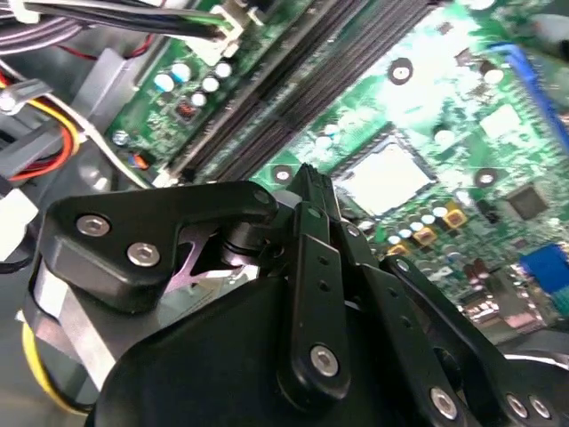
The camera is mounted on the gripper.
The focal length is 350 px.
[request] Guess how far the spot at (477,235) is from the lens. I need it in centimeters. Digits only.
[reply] 20.6
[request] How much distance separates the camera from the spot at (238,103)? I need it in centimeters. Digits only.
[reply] 13.7
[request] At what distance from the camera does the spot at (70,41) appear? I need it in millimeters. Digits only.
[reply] 165
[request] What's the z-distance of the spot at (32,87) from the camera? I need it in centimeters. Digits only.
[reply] 14.8
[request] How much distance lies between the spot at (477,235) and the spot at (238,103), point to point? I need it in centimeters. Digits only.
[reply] 15.9
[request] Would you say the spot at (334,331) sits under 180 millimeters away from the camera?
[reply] Yes
